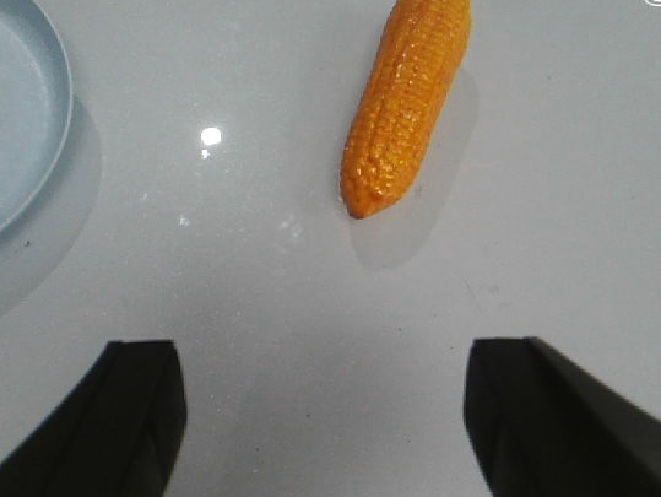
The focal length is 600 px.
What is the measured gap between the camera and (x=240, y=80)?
339 millimetres

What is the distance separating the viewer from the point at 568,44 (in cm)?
35.4

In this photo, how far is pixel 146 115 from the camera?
0.33 metres

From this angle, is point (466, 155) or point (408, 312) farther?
point (466, 155)

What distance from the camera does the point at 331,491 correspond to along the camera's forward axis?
10.32 inches

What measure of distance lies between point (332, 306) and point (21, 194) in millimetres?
170

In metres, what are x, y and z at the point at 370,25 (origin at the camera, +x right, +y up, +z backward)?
(0.024, 0.133, -0.356)

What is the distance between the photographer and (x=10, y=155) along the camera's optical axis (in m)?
0.32

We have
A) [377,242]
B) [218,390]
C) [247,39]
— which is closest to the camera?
[218,390]

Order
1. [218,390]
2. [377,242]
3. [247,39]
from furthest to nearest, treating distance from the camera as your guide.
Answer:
1. [247,39]
2. [377,242]
3. [218,390]

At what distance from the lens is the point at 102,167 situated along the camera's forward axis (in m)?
0.32

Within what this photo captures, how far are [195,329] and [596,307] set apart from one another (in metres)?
0.19

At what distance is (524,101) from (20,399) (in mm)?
296

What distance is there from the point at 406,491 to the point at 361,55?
23.1 cm

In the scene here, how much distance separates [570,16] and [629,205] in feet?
0.41

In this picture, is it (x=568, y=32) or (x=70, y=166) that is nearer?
(x=70, y=166)

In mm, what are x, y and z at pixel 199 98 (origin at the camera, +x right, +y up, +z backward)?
(-74, 84, -334)

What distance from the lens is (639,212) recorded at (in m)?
0.31

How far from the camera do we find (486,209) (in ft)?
1.03

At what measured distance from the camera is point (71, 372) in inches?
10.86

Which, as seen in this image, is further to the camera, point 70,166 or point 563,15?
point 563,15

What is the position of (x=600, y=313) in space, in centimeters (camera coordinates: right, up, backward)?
(12.7, -3.0, -29.4)

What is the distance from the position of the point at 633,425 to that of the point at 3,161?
1.055 ft
